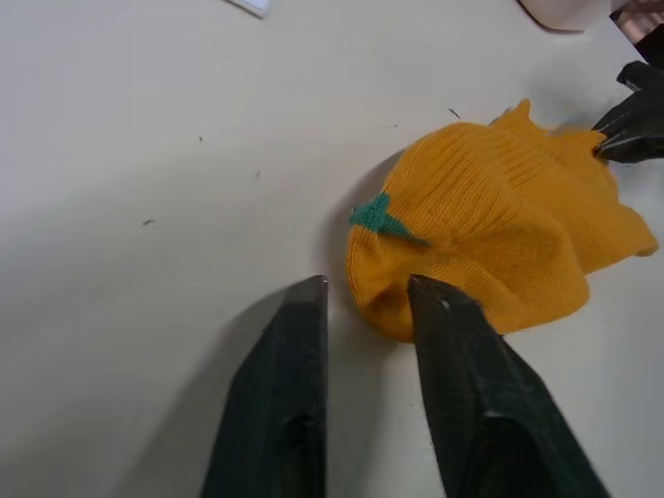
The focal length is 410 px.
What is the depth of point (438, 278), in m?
0.108
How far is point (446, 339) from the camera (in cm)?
7.2
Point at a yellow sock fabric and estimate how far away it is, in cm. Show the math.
Pixel: (503, 212)
Endpoints: (435, 132), (533, 324)
Apparent size = √((533 - 435)² + (324 - 132)²) = 216 px
Physical size ≈ 6.5 cm
Distance from the camera = focal length × physical size / apparent size = 410 × 6.5 / 216 = 12.3 cm
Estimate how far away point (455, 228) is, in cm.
11.2
